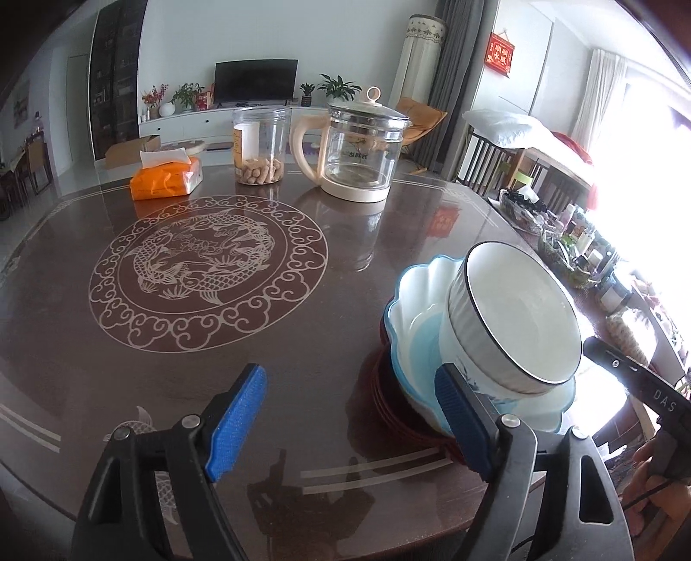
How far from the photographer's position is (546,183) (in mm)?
2362

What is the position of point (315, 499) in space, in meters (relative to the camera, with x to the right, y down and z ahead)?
(-0.025, 0.152, 0.155)

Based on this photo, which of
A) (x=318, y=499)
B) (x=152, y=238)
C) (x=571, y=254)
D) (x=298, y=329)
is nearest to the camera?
(x=318, y=499)

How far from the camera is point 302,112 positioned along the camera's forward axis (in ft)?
7.338

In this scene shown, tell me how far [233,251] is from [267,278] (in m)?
0.074

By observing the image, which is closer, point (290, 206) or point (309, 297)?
point (309, 297)

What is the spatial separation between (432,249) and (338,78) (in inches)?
108.32

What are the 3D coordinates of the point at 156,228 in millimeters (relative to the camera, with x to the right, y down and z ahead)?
(-317, -113, 341)

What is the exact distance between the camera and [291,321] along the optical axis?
26.9 cm

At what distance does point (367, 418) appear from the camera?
210mm

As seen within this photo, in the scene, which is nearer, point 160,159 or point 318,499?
point 318,499

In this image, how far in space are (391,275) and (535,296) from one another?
0.196 metres

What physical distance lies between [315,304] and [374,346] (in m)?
0.079

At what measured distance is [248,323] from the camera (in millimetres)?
257

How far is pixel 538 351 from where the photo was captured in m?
0.152

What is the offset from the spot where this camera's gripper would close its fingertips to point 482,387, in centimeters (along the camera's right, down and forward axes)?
(8.1, 2.0, 1.0)

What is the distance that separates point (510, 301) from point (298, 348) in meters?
0.191

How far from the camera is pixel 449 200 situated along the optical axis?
0.589 meters

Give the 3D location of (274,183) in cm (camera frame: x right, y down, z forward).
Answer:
(-15.3, -23.1, 49.4)

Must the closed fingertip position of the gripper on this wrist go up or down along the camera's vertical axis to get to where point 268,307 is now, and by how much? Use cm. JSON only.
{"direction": "up", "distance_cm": 2.3}

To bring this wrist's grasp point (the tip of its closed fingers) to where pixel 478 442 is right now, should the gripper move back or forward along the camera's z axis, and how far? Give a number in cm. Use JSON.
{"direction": "back", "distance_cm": 6.3}

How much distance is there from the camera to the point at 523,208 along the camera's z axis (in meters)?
0.729

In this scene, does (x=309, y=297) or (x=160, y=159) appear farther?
(x=160, y=159)

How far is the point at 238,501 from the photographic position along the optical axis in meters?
0.141

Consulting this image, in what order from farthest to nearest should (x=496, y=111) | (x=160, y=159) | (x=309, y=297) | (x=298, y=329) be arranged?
1. (x=496, y=111)
2. (x=160, y=159)
3. (x=309, y=297)
4. (x=298, y=329)

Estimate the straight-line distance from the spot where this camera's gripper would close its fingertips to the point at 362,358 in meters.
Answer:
0.125

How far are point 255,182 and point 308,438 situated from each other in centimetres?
46.4
